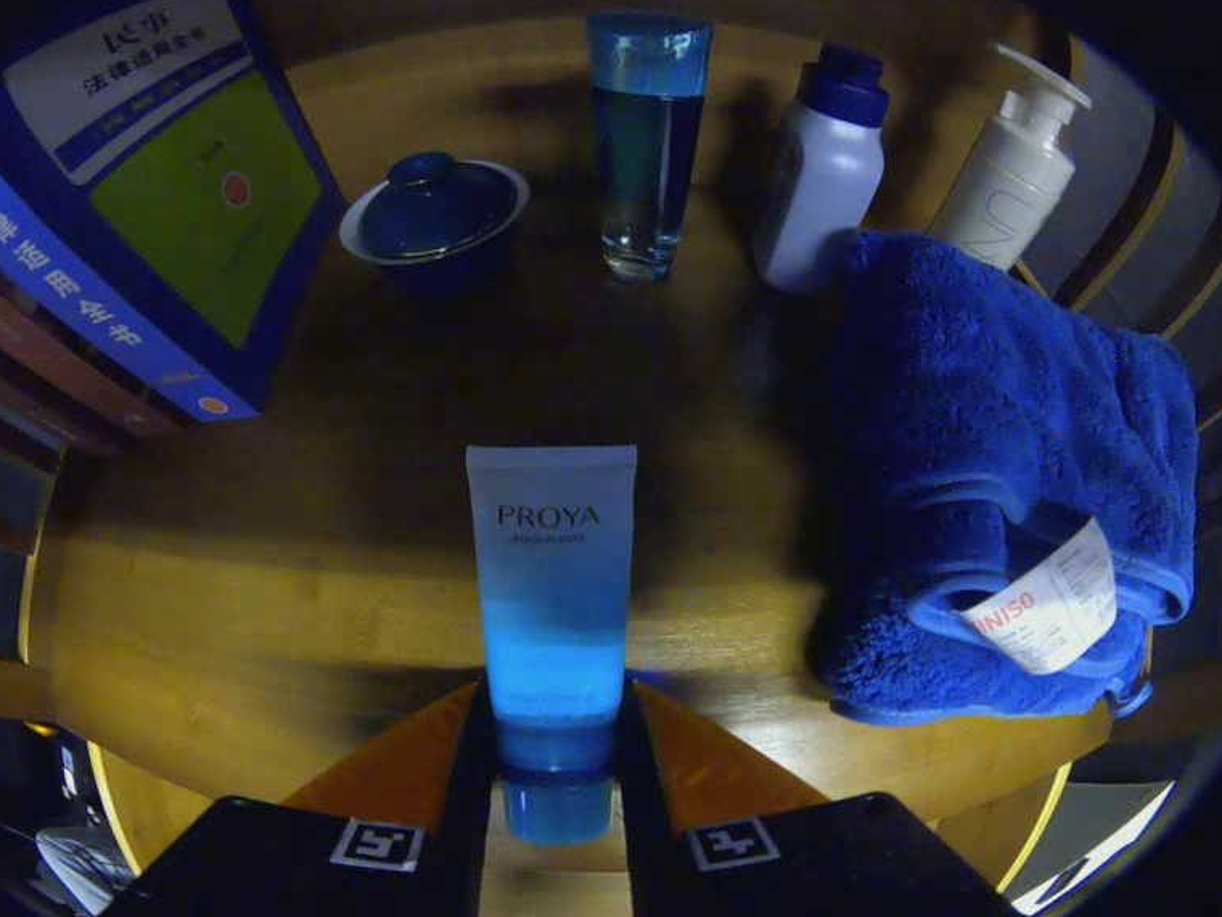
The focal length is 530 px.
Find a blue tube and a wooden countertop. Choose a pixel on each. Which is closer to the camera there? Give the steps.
Blue tube: at (552, 612), depth ≈ 10.5 cm
Wooden countertop: at (275, 596), depth ≈ 16.2 cm
Comparison: 10.5 < 16.2
Closer to the camera: blue tube
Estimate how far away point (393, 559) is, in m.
0.165
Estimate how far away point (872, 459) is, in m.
0.112
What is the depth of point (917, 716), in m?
0.102
